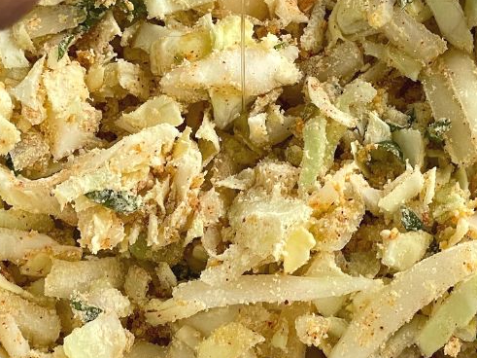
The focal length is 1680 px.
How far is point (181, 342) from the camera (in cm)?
37.0
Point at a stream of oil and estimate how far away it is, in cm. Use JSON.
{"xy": [243, 7], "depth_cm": 38.7}
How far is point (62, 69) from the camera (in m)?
0.381
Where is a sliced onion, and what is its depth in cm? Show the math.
Location: (252, 293)
Endpoints: (147, 309), (371, 278)
Size in the image = sqrt((371 - 147)^2 + (309 - 278)^2) = 226 px
Actual size ≈ 4.9 cm
Depth = focal length * actual size / size in the image = 1680 * 4.9 / 226 = 36.4 cm
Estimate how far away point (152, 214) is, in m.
0.370
